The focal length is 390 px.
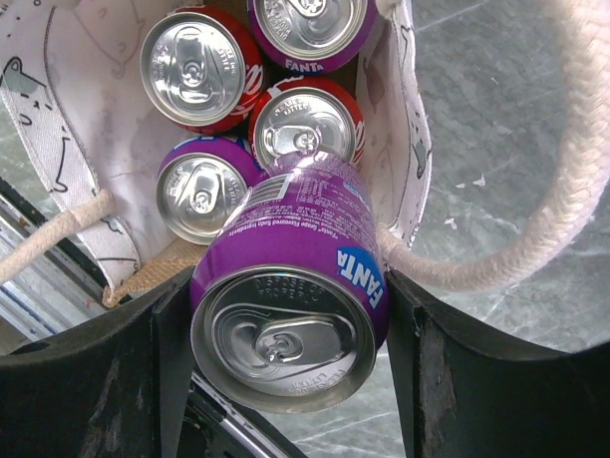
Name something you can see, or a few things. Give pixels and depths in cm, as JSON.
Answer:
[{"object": "bag", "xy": [44, 115], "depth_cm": 19.5}]

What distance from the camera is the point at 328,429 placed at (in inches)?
16.79

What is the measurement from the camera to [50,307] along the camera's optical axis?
0.389m

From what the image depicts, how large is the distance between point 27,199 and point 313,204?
0.336 m

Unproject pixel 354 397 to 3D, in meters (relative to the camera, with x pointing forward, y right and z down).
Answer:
(0.409, 0.052, 0.176)

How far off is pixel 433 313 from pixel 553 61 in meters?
0.286

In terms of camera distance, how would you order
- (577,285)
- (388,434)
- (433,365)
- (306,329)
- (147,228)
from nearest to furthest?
(433,365), (306,329), (147,228), (577,285), (388,434)

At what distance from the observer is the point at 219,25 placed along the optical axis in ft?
0.616

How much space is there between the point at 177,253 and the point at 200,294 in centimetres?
13.5

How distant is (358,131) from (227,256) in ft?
0.399

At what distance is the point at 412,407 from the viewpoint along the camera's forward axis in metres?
0.106

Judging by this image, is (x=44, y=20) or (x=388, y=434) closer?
(x=44, y=20)

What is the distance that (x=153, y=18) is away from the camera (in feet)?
0.806

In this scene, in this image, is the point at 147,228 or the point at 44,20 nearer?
the point at 44,20

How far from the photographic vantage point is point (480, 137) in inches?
12.18

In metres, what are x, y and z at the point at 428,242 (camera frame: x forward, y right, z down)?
(0.344, 0.108, 0.012)

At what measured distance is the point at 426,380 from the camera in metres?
0.095

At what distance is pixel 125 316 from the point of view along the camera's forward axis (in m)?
0.092
